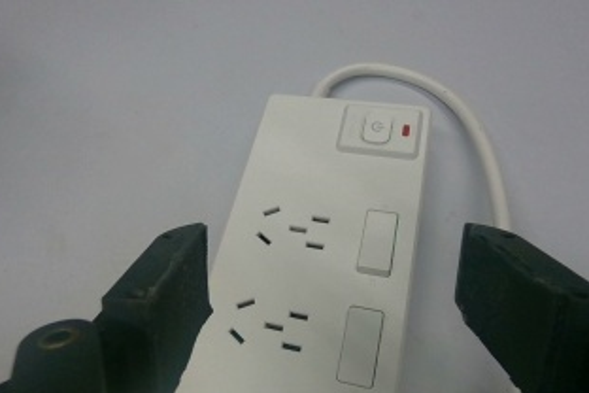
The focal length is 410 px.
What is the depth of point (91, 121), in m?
0.265
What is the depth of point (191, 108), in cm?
25.6
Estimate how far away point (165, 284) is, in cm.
7.4
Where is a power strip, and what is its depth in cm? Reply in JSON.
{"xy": [289, 382], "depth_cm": 15.6}
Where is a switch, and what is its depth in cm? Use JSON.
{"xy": [374, 257], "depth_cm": 17.2}
